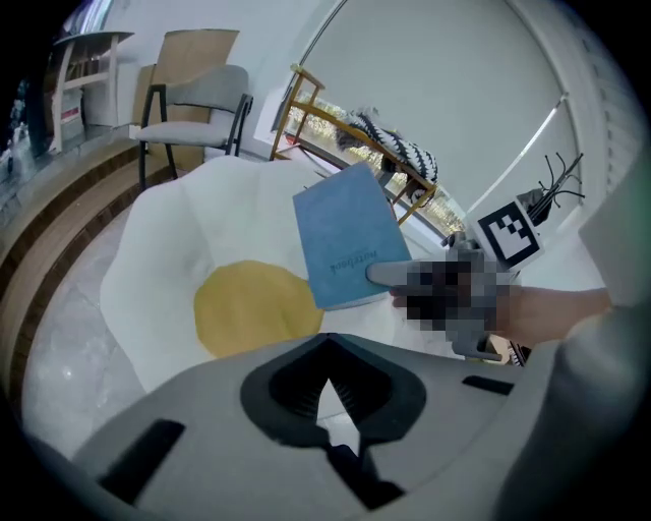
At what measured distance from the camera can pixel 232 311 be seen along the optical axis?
0.369 meters

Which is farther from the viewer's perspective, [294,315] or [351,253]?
[294,315]

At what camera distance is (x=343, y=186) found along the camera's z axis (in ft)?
0.748

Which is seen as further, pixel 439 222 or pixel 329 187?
pixel 439 222

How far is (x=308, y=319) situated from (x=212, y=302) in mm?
292

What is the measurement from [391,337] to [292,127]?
56.83 inches

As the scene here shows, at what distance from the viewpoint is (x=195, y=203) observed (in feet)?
1.142

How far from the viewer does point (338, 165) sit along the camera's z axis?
0.791 metres

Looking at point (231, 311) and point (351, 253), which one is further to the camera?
point (231, 311)

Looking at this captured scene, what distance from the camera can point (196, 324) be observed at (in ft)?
0.961

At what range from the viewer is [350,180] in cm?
22.5

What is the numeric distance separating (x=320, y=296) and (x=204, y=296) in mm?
339

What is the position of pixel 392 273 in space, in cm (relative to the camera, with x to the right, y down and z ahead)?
(7.7, 1.5, 16.6)

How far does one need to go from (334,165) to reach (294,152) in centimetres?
23.7

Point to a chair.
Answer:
(192, 97)

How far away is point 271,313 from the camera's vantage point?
0.436 metres

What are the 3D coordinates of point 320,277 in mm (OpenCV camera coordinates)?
(-6, 26, 232)

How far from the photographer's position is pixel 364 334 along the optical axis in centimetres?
48.6
